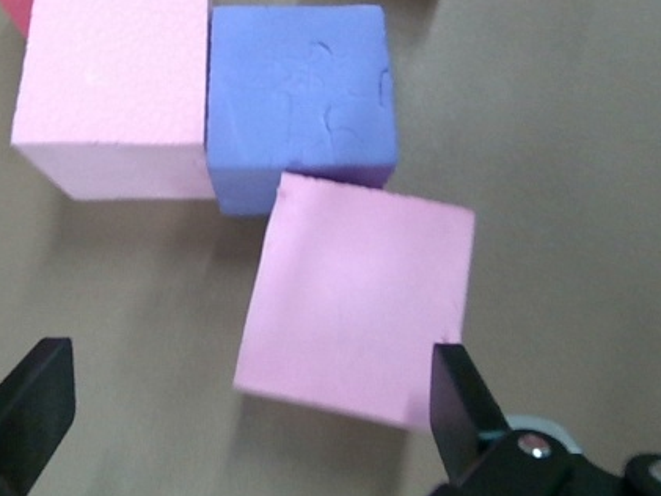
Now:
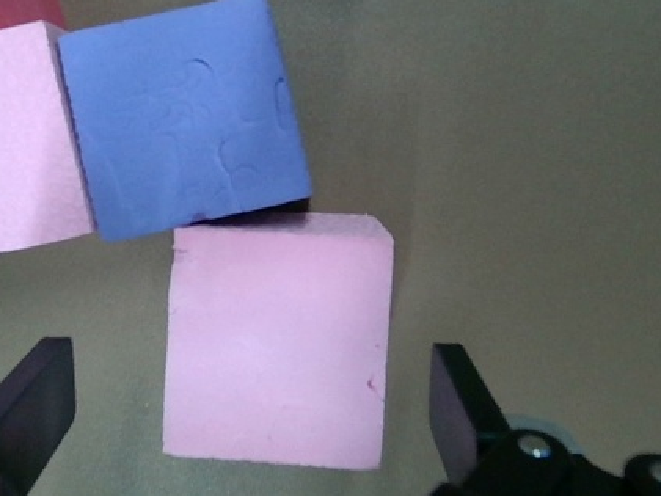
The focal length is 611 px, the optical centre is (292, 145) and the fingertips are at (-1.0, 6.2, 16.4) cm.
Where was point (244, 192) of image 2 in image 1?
[340, 149]
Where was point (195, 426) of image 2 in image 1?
[270, 361]
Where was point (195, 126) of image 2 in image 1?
[309, 91]
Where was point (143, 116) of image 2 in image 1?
[268, 76]
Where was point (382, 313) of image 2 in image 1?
[461, 274]
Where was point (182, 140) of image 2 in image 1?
[297, 99]
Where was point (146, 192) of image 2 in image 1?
[257, 133]
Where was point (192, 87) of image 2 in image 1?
[312, 62]
